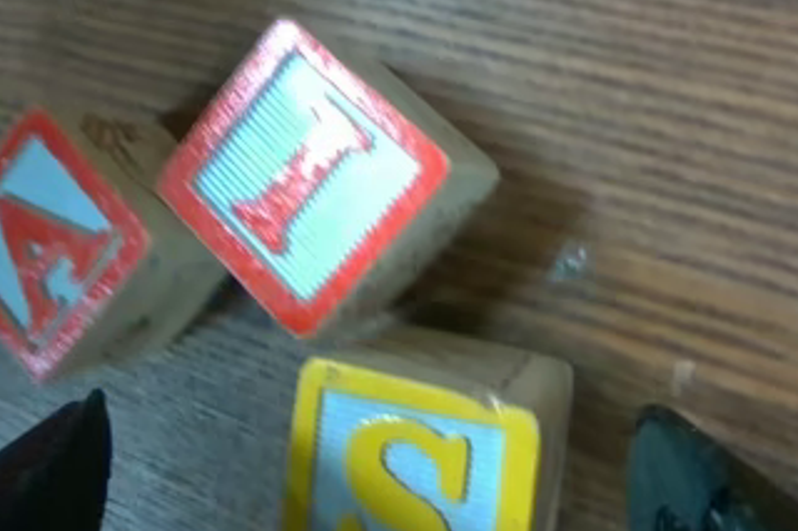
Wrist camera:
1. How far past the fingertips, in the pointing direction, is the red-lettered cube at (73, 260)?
2.3 centimetres.
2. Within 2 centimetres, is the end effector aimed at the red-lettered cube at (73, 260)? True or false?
False.
